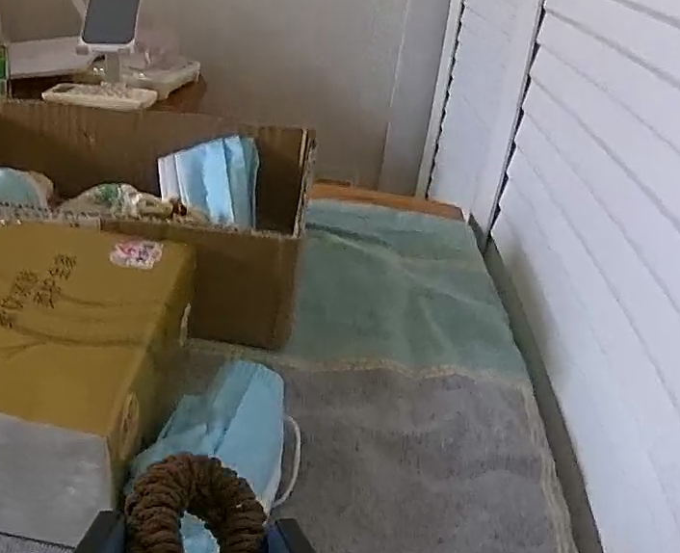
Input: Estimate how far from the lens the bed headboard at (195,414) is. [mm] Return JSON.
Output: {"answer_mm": null}
Input: Find the distance between point (631,513) and the camera. [mm] Return JSON.
Output: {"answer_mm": 263}
Input: In this photo, does point (170,346) lie less than 600 mm from the point the shot was taken from? Return JSON.
Output: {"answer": true}
Input: distance from camera to the loose blue face mask at (239,420)? [mm] Return JSON.
Output: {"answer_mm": 247}
